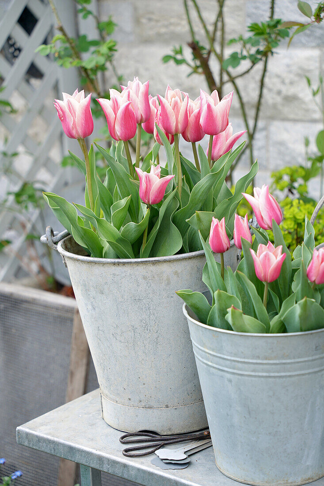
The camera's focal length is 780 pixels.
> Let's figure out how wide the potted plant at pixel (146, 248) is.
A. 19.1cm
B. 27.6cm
B
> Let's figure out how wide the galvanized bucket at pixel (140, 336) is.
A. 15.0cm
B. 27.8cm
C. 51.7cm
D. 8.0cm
B
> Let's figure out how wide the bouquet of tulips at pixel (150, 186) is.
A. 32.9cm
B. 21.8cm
A
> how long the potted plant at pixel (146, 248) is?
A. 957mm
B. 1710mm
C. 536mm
C
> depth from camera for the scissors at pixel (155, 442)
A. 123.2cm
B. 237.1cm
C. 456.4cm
A
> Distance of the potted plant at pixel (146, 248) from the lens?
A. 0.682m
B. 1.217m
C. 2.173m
B
